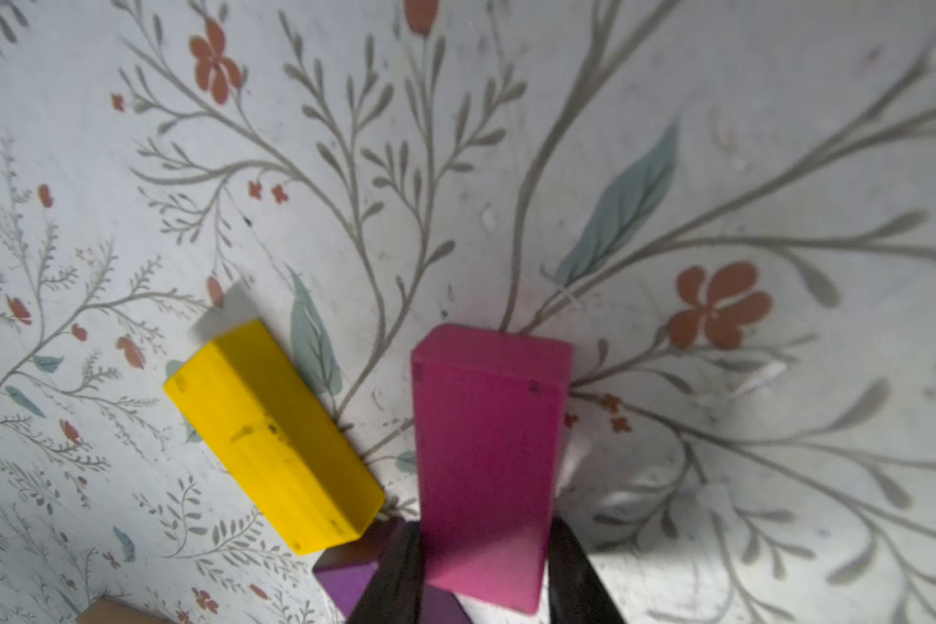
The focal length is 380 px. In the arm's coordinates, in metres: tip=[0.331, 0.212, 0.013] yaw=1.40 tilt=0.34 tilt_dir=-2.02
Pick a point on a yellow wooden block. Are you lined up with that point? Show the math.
Yellow wooden block: pixel (239, 393)
Spot straight below the gripper: (491, 544)
Error right in the picture ≈ -0.060 m
Error up in the picture ≈ 0.035 m
Picture right, in the arm's axes = (cos(yaw), sin(yaw)) = (cos(1.40), sin(1.40)) = (0.170, 0.985)
Picture up, in the arm's axes = (-sin(yaw), cos(yaw)) = (-0.985, 0.170)
Move = error right · picture right + error up · picture up = -0.060 · (0.170, 0.985) + 0.035 · (-0.985, 0.170) = (-0.045, -0.053) m
Target = tip + move = (0.331, 0.212) + (-0.045, -0.053) = (0.286, 0.159) m
Length of the move = √((-0.045)² + (-0.053)²) = 0.070 m
Lined up (within 0.02 m)? 0.070 ≥ 0.02, so no
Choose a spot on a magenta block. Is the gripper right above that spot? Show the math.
Magenta block: pixel (489, 379)
Spot straight below the gripper: (491, 544)
Error right in the picture ≈ 0.003 m
Error up in the picture ≈ 0.049 m
Picture right, in the arm's axes = (cos(yaw), sin(yaw)) = (cos(1.40), sin(1.40)) = (0.170, 0.985)
Picture up, in the arm's axes = (-sin(yaw), cos(yaw)) = (-0.985, 0.170)
Move = error right · picture right + error up · picture up = 0.003 · (0.170, 0.985) + 0.049 · (-0.985, 0.170) = (-0.048, 0.011) m
Target = tip + move = (0.331, 0.212) + (-0.048, 0.011) = (0.283, 0.223) m
Length of the move = √((-0.048)² + 0.011²) = 0.049 m
Lined up (within 0.02 m)? 0.049 ≥ 0.02, so no
